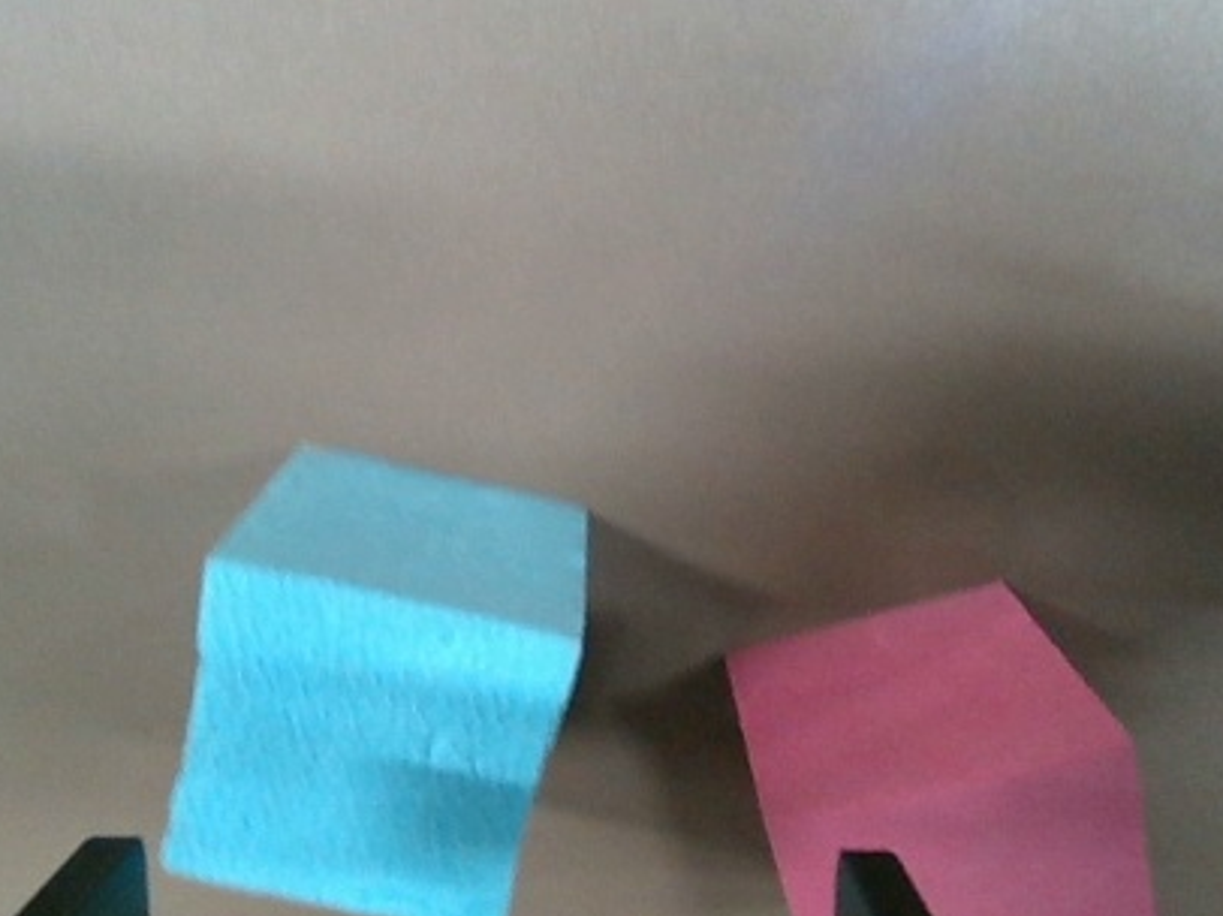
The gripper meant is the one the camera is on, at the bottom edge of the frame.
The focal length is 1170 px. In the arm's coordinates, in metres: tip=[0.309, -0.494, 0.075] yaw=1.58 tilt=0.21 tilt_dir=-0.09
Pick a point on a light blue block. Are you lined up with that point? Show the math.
Light blue block: pixel (381, 730)
Where the gripper would land: (504, 817)
Offset right in the image ≈ -0.019 m
Offset up in the image ≈ 0.015 m
Image right, in the arm's axes = (cos(yaw), sin(yaw)) = (cos(1.58), sin(1.58)) = (-0.009, 1.000)
Image up, in the arm's axes = (-sin(yaw), cos(yaw)) = (-1.000, -0.009)
Move = offset right × image right + offset up × image up = -0.019 × (-0.009, 1.000) + 0.015 × (-1.000, -0.009) = (-0.015, -0.019) m
New position = tip + move = (0.309, -0.494) + (-0.015, -0.019) = (0.294, -0.513) m
Distance to move = √((-0.015)² + (-0.019)²) = 0.024 m
Lined up (within 0.02 m)? 0.024 ≥ 0.02, so no
